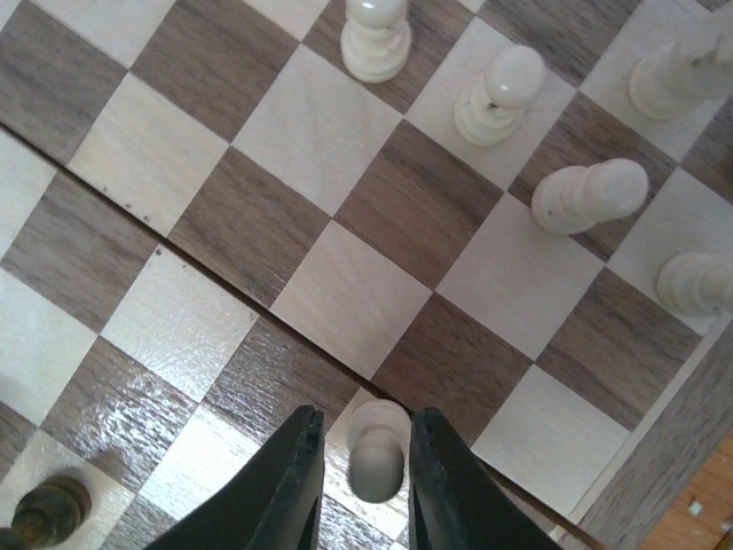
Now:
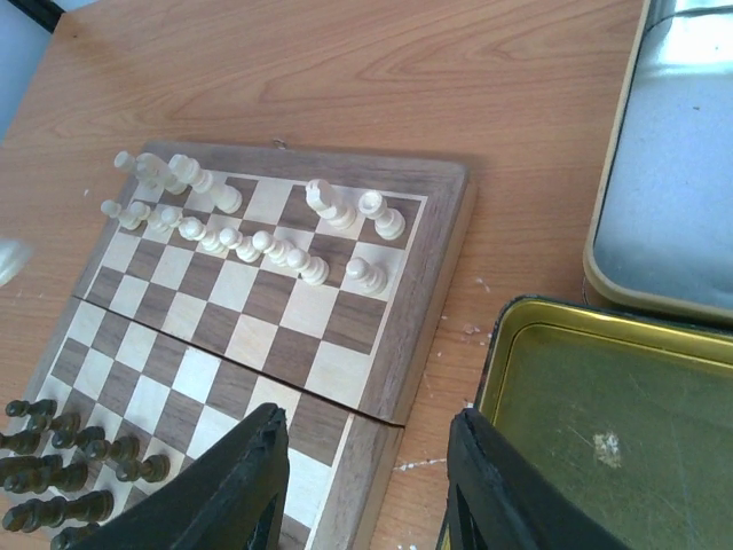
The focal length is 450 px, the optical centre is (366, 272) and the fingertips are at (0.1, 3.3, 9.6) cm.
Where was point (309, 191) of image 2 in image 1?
out of view
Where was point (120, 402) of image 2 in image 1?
out of view
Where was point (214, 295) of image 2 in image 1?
[255, 134]
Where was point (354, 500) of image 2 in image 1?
out of view
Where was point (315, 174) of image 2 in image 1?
out of view
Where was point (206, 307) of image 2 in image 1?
[226, 161]
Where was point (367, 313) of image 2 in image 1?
[652, 344]
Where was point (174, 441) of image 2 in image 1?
[106, 459]
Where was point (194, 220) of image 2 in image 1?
out of view
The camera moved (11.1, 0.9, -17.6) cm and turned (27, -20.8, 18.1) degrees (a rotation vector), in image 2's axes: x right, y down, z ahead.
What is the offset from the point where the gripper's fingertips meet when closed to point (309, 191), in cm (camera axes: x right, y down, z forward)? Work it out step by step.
Same point in image 1: out of view, so can't triangulate
Depth: about 23.7 cm
Right of the camera = (x - centre x) * depth / focal length = (309 - 366) * 23.7 / 450 = -3.0 cm
Down from the camera = (y - centre y) * depth / focal length = (191 - 272) * 23.7 / 450 = -4.3 cm
Offset = (right, down, depth) - fingertips = (-3.0, -4.3, 23.7) - (0.1, 3.3, 9.6) = (-3.1, -7.6, 14.1) cm
Between the fingers? no
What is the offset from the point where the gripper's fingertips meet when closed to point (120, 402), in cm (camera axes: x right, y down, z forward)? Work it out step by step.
Same point in image 1: out of view, so can't triangulate
Depth: about 29.3 cm
Right of the camera: about -16.2 cm
Down from the camera: about 8.6 cm
Offset = (right, down, depth) - fingertips = (-16.2, 8.6, 29.3) - (0.1, 3.3, 9.6) = (-16.3, 5.3, 19.7) cm
Between the fingers? no
